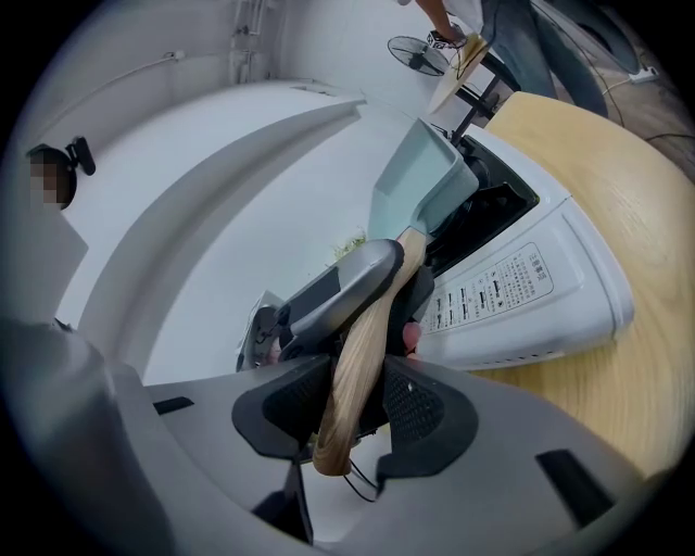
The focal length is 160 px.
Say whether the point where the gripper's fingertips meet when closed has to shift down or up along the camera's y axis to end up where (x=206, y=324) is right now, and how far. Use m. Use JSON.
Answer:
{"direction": "down", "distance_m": 0.072}

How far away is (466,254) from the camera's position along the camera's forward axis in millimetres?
138

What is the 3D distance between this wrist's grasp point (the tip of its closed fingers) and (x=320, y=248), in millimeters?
463

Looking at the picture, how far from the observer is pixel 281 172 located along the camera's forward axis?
2.112ft

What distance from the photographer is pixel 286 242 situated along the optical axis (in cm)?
50.2

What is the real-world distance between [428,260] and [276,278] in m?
0.40

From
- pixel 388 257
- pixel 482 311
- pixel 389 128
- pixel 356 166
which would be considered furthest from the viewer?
pixel 389 128

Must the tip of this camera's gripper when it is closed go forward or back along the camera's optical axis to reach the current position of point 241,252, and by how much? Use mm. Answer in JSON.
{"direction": "forward", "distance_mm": 334}

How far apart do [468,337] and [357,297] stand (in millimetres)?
98

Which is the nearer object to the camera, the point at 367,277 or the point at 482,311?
the point at 367,277

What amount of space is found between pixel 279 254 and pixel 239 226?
183 mm

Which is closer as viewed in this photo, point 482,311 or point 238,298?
point 482,311

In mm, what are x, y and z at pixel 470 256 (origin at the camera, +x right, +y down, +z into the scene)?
(107, -17, 131)

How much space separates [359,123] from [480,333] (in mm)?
1981

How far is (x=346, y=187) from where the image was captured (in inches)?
28.45

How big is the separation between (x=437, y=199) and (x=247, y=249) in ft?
1.69

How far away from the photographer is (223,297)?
373mm

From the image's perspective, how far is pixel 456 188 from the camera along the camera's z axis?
0.362 feet

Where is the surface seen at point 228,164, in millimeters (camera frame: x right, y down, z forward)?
(-477, -426, 467)

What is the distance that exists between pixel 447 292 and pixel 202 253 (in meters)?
0.61

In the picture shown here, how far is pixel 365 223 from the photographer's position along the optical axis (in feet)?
2.13

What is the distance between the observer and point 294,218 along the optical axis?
21.76 inches

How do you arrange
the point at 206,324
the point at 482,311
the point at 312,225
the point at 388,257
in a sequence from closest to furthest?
the point at 388,257 → the point at 482,311 → the point at 206,324 → the point at 312,225

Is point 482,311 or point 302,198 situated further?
point 302,198

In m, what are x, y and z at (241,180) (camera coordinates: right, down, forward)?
(-0.467, -0.398, 0.553)

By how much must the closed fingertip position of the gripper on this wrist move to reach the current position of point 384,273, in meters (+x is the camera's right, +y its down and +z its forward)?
(0.022, -0.054, -0.032)

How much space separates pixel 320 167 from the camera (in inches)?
29.00
